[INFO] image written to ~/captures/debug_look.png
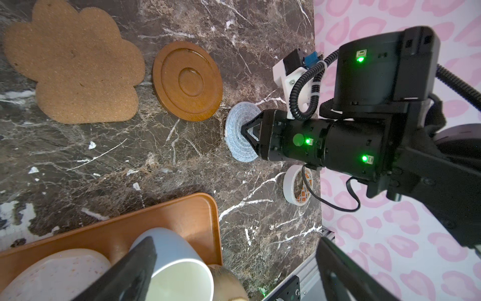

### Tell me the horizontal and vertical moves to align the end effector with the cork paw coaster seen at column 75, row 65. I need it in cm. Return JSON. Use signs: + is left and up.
{"left_cm": 17.0, "up_cm": 8.3}

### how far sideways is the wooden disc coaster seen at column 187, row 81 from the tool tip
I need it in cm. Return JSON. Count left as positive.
{"left_cm": 6.8}

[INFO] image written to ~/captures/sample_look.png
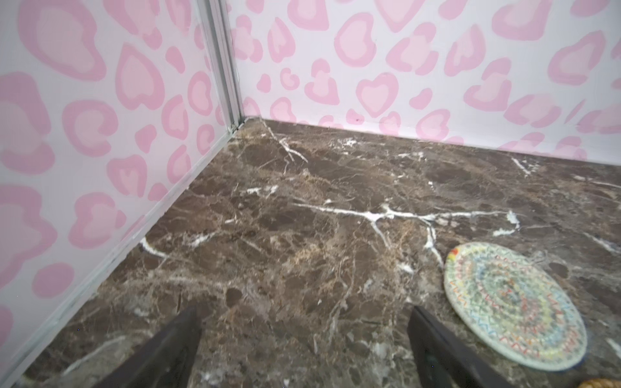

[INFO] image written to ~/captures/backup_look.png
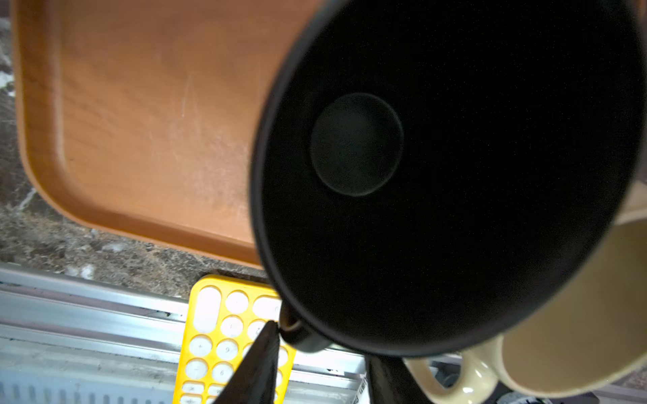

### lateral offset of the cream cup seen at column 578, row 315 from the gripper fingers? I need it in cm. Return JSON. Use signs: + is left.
{"left_cm": -13.1}

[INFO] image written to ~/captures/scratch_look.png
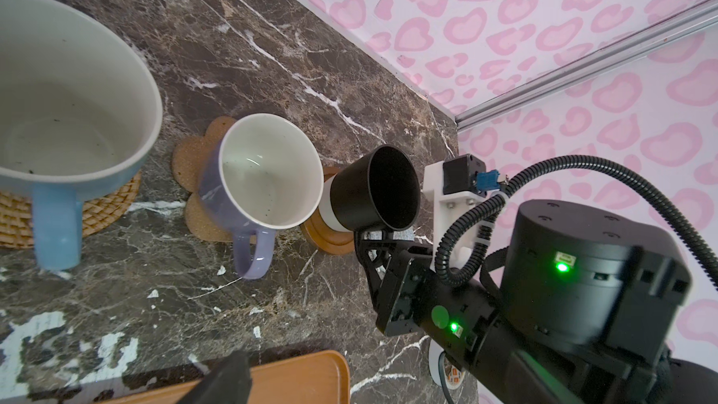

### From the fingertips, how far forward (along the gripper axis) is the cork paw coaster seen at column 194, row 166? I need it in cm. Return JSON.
{"estimate_cm": 18.5}

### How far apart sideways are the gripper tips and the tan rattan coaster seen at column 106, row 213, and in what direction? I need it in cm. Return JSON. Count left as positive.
{"left_cm": 20.4}

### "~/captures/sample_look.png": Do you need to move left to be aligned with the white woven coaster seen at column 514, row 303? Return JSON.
{"estimate": false}

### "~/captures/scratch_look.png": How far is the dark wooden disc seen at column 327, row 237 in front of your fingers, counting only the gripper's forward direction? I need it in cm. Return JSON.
{"estimate_cm": 23.2}

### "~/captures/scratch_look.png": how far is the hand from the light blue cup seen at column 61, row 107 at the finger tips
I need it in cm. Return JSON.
{"estimate_cm": 27.6}

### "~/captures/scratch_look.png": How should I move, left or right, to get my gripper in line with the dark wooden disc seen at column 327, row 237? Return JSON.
{"estimate": "left"}

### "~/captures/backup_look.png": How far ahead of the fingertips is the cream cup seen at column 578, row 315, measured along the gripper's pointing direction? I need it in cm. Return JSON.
{"estimate_cm": 1.5}

